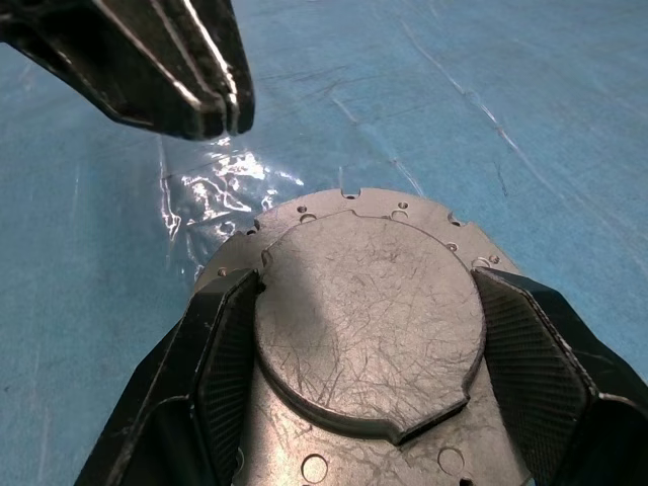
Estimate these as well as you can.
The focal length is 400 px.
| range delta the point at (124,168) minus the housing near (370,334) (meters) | 0.115 |
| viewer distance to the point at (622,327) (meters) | 0.132 |
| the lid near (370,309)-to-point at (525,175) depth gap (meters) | 0.088 |
